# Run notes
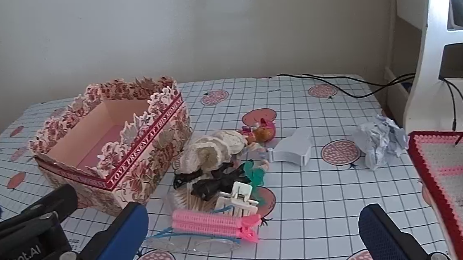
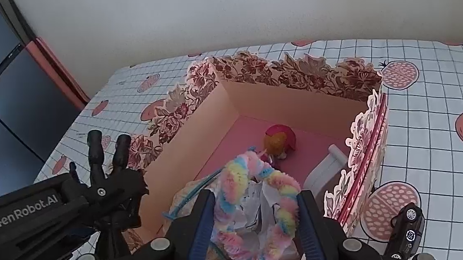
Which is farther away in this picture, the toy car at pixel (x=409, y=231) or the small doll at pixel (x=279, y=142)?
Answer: the small doll
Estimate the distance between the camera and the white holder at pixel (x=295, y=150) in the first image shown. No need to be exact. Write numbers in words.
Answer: thirty-nine centimetres
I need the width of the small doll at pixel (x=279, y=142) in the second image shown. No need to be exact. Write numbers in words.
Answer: four centimetres
